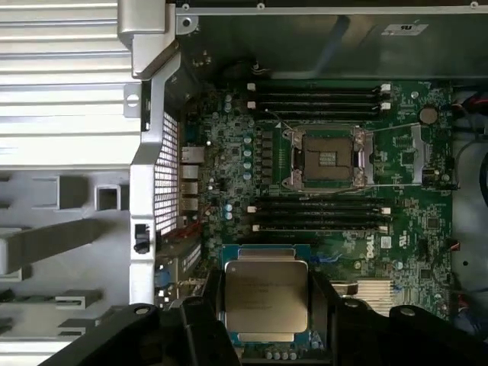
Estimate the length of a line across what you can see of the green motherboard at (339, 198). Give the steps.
Physical size ≈ 29.2 cm
Edges: (199, 198), (451, 199)
Size in the image = sqrt((451 - 199)^2 + (199 - 198)^2) = 252 px
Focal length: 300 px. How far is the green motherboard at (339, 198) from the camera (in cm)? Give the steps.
Distance = focal length * physical size / size in the image = 300 * 29.2 / 252 = 34.8 cm
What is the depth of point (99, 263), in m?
0.365
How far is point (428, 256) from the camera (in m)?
0.343
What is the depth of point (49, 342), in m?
0.359
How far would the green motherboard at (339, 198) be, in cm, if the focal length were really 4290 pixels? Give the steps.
Distance = focal length * physical size / size in the image = 4290 * 29.2 / 252 = 497.1 cm
